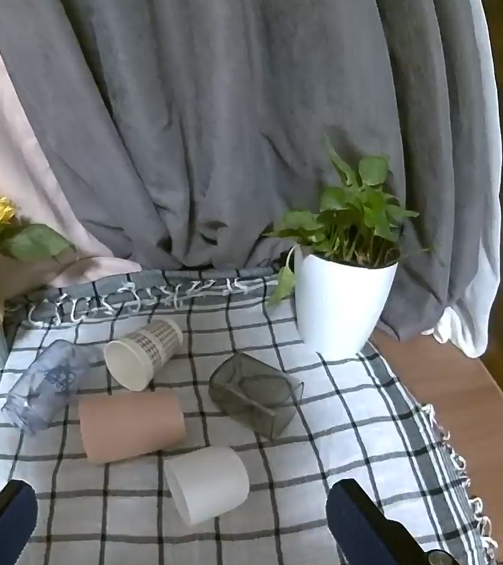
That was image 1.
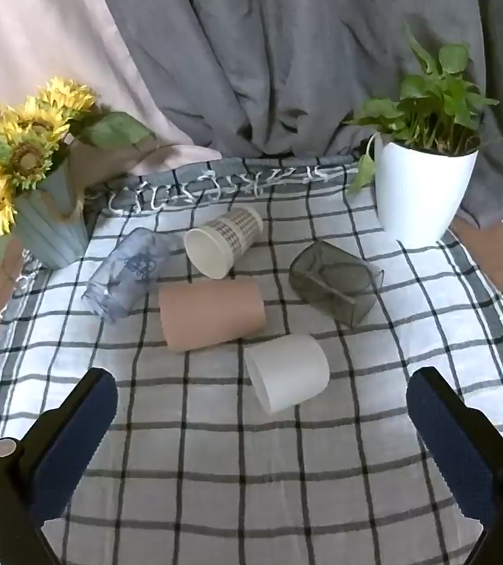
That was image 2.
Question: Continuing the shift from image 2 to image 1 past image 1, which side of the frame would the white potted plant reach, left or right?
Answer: left

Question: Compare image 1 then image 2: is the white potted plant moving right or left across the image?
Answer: right

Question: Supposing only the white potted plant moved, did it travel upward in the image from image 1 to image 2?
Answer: yes

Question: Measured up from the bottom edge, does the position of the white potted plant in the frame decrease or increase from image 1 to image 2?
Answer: increase

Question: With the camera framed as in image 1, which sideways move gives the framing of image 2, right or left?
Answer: left

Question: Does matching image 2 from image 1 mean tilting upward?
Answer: no

